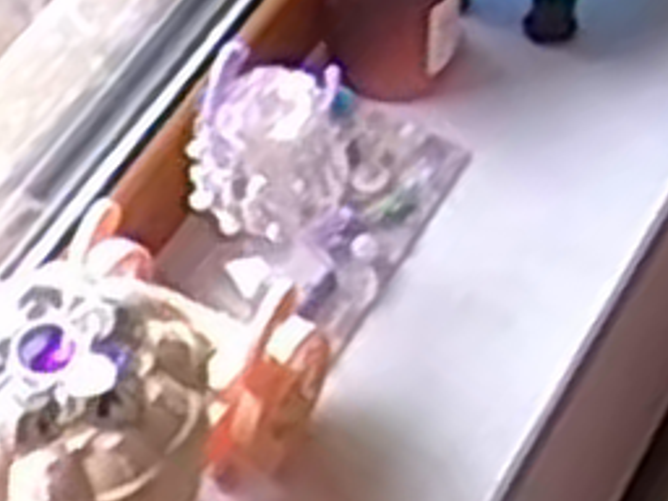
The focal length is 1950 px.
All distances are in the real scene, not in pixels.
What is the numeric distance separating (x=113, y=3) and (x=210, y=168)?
0.172 m

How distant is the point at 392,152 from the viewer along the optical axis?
3.211ft

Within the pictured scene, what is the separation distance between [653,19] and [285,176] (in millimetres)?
252

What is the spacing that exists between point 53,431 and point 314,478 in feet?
0.607

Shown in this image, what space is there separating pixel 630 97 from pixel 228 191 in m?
0.272

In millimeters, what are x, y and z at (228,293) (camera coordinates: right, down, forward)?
(-50, 20, 923)

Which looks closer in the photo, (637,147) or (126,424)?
(126,424)

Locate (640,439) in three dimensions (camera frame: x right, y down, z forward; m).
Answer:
(0.248, 0.153, 1.609)

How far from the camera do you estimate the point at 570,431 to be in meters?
1.585

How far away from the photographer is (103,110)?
0.985 m

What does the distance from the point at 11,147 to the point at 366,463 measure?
0.740 ft

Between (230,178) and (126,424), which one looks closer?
(126,424)

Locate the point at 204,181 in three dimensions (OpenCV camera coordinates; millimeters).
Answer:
(-58, -31, 868)

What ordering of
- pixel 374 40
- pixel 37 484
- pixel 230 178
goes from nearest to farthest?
pixel 37 484, pixel 230 178, pixel 374 40

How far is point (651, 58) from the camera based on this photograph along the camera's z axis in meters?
1.023

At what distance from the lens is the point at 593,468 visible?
1.610 meters

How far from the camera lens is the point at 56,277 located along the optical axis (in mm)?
769

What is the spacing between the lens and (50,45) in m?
0.964

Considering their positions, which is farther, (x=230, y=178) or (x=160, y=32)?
(x=160, y=32)

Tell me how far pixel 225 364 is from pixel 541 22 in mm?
267

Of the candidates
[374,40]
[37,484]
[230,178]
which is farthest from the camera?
[374,40]

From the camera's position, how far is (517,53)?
1.027 metres

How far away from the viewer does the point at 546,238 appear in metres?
1.063
